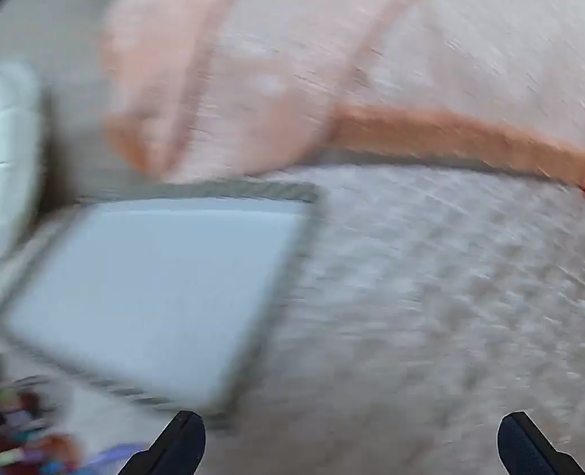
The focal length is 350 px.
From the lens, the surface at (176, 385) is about 21.8 cm away.
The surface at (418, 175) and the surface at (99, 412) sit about 41.1 cm from each other.
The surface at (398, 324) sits 23.7 cm from the camera.
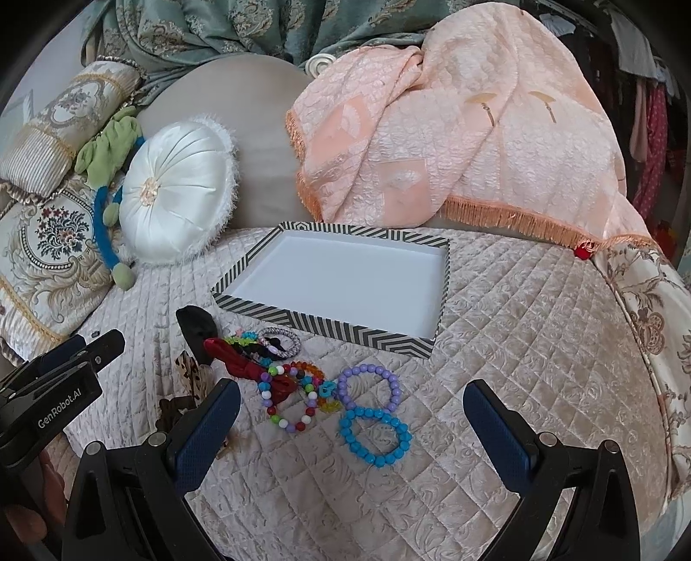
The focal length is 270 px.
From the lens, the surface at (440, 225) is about 52.0 cm away.
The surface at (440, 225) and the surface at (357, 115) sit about 28.4 cm from each other.
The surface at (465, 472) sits 19.3 cm from the camera.
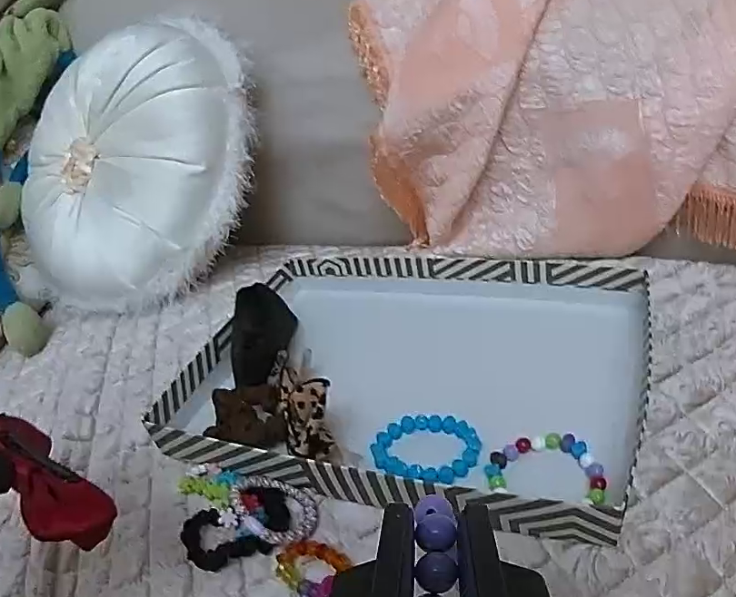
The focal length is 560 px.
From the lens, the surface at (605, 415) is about 32.5 cm away.
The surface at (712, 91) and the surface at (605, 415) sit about 28.4 cm from each other.
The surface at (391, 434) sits 35.3 cm from the camera.
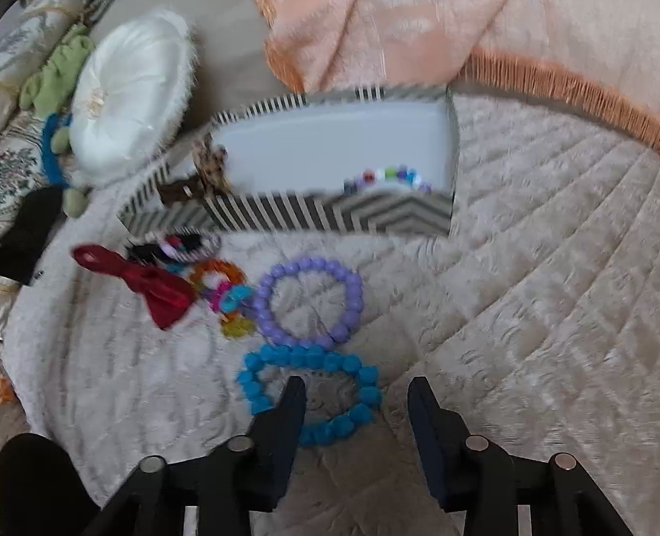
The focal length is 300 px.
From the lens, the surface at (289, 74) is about 42.6 cm away.
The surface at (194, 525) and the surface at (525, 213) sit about 28.9 cm from each other.
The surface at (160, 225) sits 26.3 cm from the camera.
